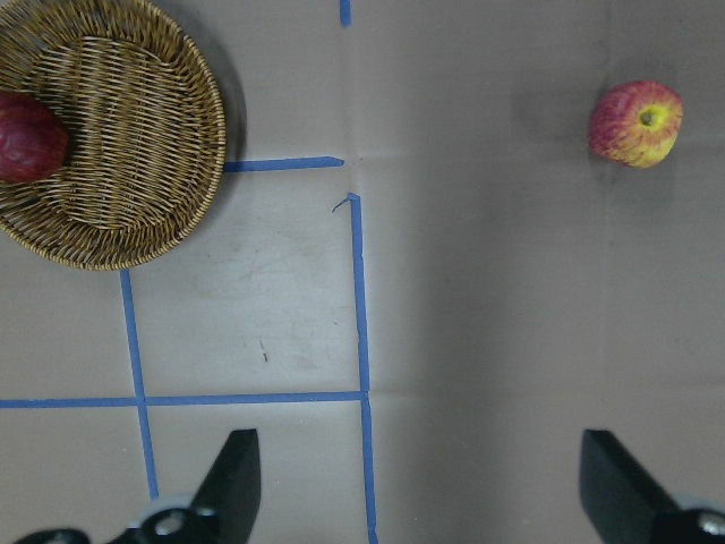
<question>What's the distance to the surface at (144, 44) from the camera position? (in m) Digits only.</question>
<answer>0.466</answer>
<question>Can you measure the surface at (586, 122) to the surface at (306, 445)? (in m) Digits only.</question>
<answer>0.418</answer>
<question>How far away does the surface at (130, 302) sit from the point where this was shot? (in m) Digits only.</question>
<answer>0.523</answer>
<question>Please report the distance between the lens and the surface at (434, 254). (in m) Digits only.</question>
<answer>0.506</answer>
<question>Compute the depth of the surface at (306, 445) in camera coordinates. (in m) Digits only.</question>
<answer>0.542</answer>
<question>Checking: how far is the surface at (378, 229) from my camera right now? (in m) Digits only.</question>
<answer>0.504</answer>
